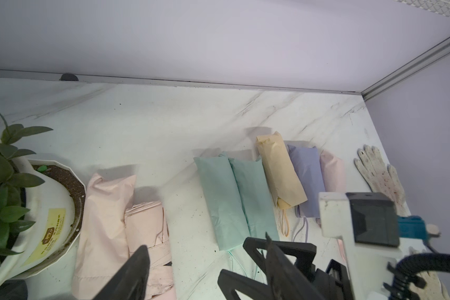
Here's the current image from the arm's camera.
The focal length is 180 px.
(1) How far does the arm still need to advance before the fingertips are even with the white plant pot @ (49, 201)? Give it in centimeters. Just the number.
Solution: 11.0
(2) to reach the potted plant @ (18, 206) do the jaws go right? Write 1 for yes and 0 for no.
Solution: 0
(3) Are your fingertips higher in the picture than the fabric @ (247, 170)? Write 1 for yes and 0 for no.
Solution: 0
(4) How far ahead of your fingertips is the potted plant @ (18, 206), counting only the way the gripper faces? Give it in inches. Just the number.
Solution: 2.0
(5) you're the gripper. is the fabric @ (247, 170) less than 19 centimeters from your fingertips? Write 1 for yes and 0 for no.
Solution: 0
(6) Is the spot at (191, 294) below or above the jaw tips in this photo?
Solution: below
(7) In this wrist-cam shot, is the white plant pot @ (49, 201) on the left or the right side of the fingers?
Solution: left
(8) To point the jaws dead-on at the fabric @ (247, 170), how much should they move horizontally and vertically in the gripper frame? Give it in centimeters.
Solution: right by 7.6; down by 10.6
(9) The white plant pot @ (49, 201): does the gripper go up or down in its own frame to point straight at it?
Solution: down
